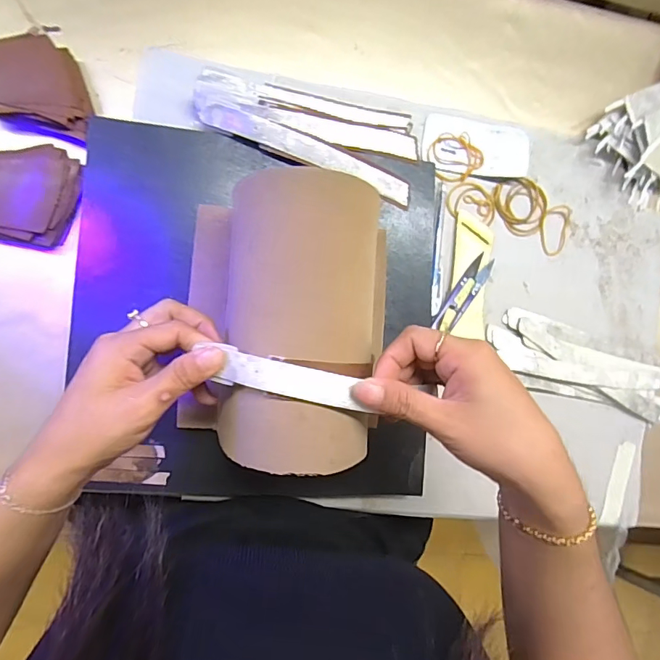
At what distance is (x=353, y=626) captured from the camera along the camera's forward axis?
21.4 cm

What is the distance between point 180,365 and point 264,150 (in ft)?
0.691

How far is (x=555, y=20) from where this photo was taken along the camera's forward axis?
1.509 ft

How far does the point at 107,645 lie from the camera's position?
0.603 feet

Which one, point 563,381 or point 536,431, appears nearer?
point 536,431

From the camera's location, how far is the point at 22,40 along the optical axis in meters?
0.363

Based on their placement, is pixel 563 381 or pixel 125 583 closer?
pixel 125 583

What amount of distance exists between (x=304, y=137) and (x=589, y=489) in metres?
0.443

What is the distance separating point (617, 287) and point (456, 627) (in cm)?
38.7

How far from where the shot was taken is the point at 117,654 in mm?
182

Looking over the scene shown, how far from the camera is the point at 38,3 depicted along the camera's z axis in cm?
38.4

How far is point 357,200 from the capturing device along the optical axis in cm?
29.3

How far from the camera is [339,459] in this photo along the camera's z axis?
277mm

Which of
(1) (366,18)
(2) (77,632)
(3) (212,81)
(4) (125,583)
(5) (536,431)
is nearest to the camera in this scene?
(2) (77,632)

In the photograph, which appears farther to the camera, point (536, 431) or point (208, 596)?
point (536, 431)

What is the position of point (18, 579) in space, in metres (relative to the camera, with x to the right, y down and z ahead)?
(-0.186, 0.149, 0.271)

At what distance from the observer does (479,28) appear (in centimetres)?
44.3

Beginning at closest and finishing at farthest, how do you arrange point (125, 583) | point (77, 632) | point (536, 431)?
point (77, 632)
point (125, 583)
point (536, 431)

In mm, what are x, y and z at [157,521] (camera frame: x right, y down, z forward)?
(-91, 101, 239)

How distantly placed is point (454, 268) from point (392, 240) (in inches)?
2.84

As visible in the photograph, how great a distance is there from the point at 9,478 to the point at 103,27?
1.224 ft

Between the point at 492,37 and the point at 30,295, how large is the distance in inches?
19.48

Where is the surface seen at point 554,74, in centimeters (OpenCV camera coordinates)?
(22.9, -26.0, 46.1)
